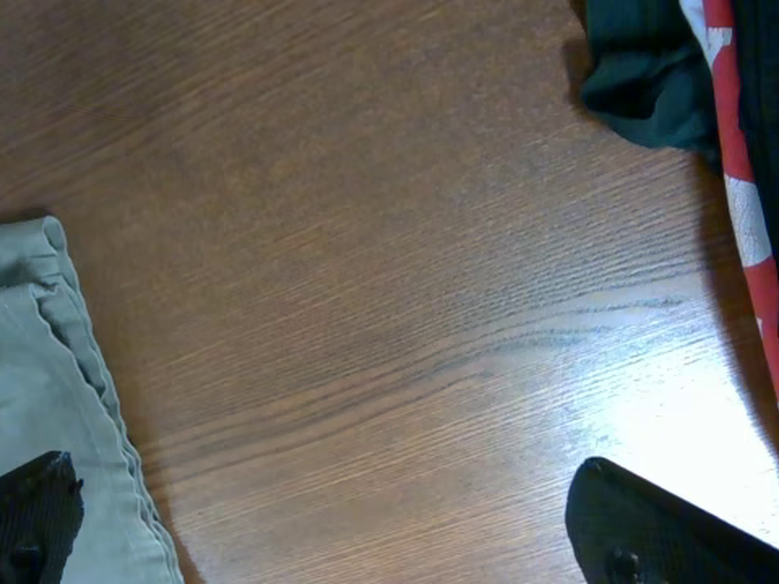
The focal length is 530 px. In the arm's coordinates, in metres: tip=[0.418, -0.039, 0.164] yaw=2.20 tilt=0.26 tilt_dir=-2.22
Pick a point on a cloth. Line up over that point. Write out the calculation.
Cloth: pixel (646, 90)
Where the gripper would land: (351, 297)
Gap right in the picture ≈ 0.125 m
Gap up in the picture ≈ 0.096 m
Picture right, in the arm's axes = (cos(yaw), sin(yaw)) = (cos(2.20), sin(2.20)) = (-0.589, 0.808)
Picture up, in the arm's axes = (-sin(yaw), cos(yaw)) = (-0.808, -0.589)
Move = gap right × picture right + gap up × picture up = 0.125 × (-0.589, 0.808) + 0.096 × (-0.808, -0.589) = (-0.151, 0.044) m
New position = tip + move = (0.418, -0.039) + (-0.151, 0.044) = (0.267, 0.005) m
Length of the move = √((-0.151)² + 0.044²) = 0.157 m
Lined up before moving (within 0.02 m)? 0.157 ≥ 0.02, so no
